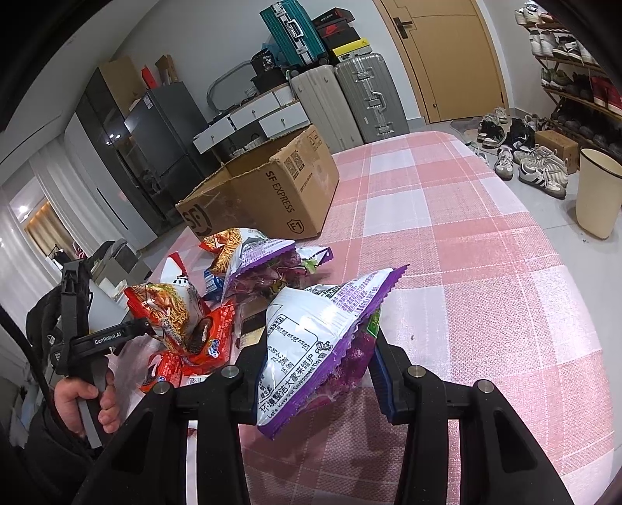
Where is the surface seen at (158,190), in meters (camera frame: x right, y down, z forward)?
(-1.724, -0.813, 1.975)

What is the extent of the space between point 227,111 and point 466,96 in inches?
82.96

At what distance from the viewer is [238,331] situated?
0.646ft

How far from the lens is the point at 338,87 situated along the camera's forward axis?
1264 millimetres

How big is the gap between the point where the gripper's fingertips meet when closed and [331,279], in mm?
85

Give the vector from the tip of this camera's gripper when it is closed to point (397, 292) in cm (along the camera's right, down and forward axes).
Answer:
(5.5, -1.8, 4.3)

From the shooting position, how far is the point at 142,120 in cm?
130.5

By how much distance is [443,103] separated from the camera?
1.569m

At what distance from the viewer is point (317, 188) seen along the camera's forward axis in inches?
10.56

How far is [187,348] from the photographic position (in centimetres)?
17.4

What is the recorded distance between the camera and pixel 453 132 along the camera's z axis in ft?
4.709

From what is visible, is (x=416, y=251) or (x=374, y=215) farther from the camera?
(x=374, y=215)

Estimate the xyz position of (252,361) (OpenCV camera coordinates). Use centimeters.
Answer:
(-2.6, 3.5, 8.1)

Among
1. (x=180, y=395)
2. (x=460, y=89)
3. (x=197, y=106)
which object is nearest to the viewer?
(x=180, y=395)

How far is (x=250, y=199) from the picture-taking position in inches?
9.58

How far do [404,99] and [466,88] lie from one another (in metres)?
0.660

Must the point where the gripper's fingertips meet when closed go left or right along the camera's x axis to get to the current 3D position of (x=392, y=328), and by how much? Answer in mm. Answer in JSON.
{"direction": "right", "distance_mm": 47}

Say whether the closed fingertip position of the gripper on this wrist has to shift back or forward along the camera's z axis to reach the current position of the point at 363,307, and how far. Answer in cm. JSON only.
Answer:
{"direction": "back", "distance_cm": 3.7}

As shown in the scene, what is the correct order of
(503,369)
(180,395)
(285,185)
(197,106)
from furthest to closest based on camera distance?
(197,106) > (285,185) > (503,369) > (180,395)

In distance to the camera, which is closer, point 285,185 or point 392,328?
point 392,328

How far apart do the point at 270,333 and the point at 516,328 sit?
0.147 metres

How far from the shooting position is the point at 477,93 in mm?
1407

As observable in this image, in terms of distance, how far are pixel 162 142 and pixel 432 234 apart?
2.214 m

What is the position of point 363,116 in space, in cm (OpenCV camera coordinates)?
(28.1, -104.1, 139.0)

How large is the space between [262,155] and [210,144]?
1.643m

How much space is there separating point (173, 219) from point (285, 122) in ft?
5.533

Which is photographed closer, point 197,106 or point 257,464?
point 257,464
